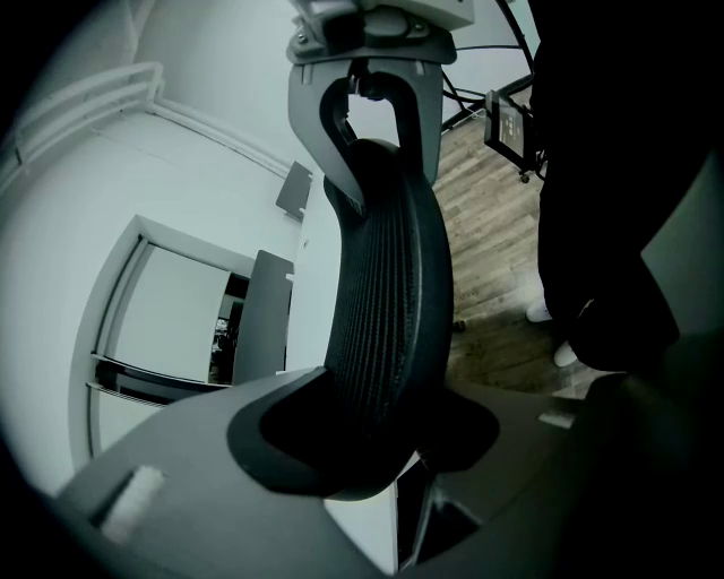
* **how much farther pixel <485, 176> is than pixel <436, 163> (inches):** 40
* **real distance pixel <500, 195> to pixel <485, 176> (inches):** 10
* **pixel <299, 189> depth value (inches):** 55
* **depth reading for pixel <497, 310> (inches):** 35
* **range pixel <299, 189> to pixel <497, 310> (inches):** 72
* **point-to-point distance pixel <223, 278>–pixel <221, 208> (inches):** 19
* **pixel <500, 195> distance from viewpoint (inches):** 39
